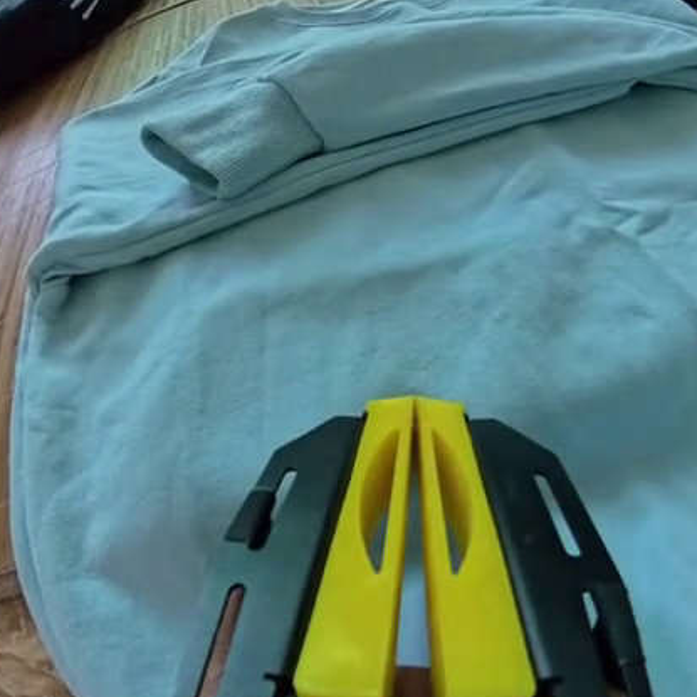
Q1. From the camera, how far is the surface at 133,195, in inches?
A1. Somewhere near 14.6 inches.

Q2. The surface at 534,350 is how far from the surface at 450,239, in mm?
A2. Close to 94 millimeters.

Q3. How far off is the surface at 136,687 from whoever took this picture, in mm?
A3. Roughly 190 millimeters.

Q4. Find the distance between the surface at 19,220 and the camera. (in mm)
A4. I'd say 466 millimeters.

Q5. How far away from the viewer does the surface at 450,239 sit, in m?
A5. 0.291 meters.

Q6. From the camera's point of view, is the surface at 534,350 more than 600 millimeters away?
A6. nope

